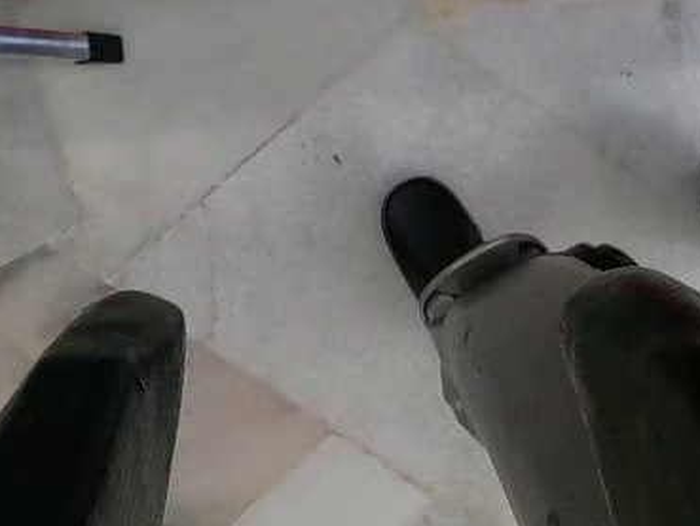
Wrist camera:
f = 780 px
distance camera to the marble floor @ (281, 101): 0.611 m
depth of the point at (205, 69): 0.606 m
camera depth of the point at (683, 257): 0.636 m
